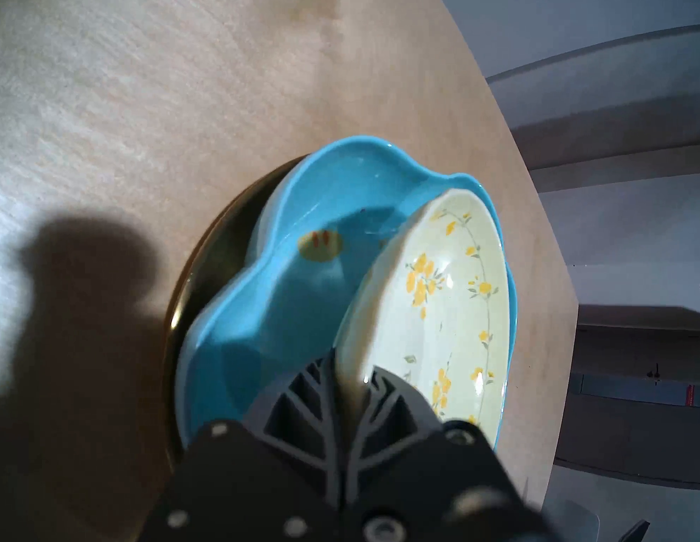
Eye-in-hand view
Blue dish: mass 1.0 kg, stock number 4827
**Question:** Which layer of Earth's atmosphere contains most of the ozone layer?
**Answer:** The stratosphere

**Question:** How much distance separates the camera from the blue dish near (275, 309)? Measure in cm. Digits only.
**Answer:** 16.0

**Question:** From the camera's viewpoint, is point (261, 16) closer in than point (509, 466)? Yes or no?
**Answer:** Yes.

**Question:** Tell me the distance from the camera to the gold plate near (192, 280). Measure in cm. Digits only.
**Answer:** 12.6

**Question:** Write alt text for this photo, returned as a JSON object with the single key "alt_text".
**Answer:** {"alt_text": "A gripper holds a floral dish over a wavy-edged blue dish on a wooden table."}

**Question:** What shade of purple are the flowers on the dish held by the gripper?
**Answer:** They're yellow, not purple.

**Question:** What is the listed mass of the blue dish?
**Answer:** 1.0 kg

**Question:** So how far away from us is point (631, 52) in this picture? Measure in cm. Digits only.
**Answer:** 111.9

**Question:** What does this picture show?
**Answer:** A dark gripper is holding a small flower-patterned dish over a blue, wavy-edged dish that sits on a gold-coloured plate on a light wooden table.

